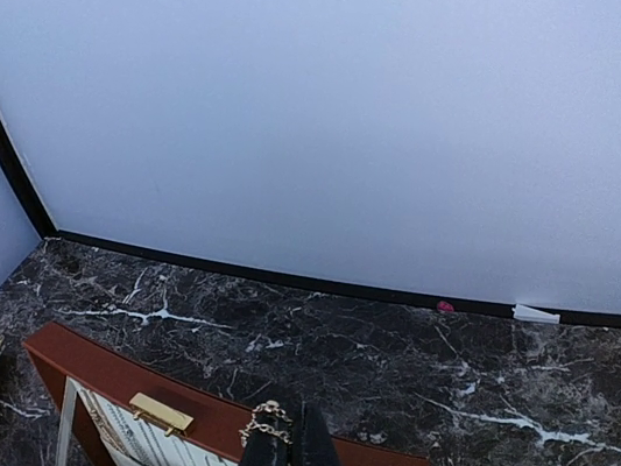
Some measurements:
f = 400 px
1. The point at 454,262 or the point at 522,224: which one is nearer the camera?
Pretty sure it's the point at 522,224.
2. What's the distance to the point at 379,127 from the camera position?
The camera is 372 mm from the point at 379,127.
3. What's the range from the camera to the point at 262,12?
325 mm, roughly.
4. Could you estimate how far the point at 325,58 is from the camera?
That's 340 mm.
5. I need to know: is the point at 565,207 over 840 mm from the camera? Return a boolean.
false
6. What distance is the point at 244,73 from the camera at?
The depth is 374 mm.
